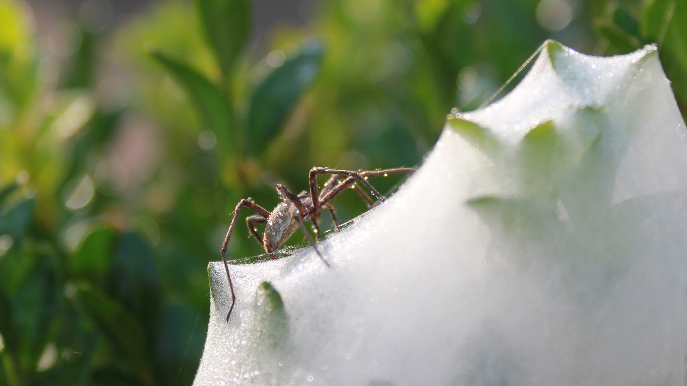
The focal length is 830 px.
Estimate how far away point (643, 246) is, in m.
0.091
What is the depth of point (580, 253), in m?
0.091
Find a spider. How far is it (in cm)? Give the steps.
Pixel: (302, 211)
Endpoints: (222, 255), (411, 168)
Size in pixels = √((411 − 222)² + (255 − 168)²) = 208 px
True size ≈ 3.4 cm
Distance from the camera = focal length × true size / size in pixels = 830 × 3.4 / 208 = 13.6 cm
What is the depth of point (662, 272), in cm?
9.1
